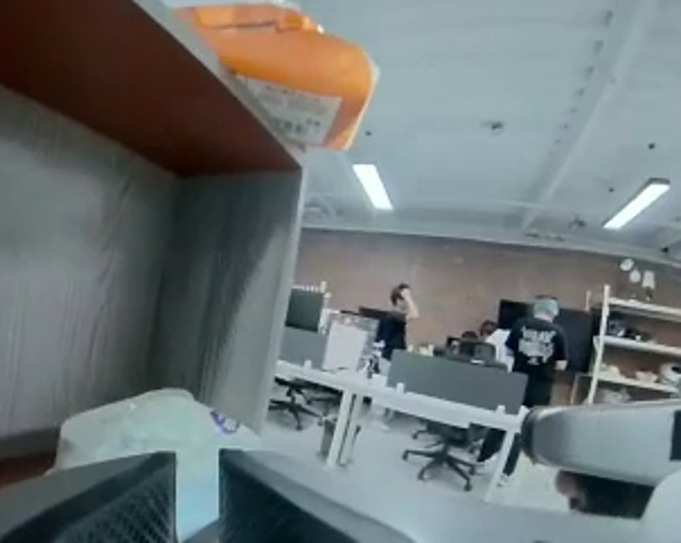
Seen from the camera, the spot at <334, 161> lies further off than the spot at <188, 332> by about 366.6 cm.
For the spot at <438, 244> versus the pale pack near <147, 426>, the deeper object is the spot at <438, 244>.
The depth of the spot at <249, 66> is 16.5 cm.
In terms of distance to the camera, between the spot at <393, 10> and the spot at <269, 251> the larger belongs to the spot at <393, 10>.
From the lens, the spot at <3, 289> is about 14.4 cm away.
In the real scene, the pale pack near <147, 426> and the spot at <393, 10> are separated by 246.3 cm, point to point.
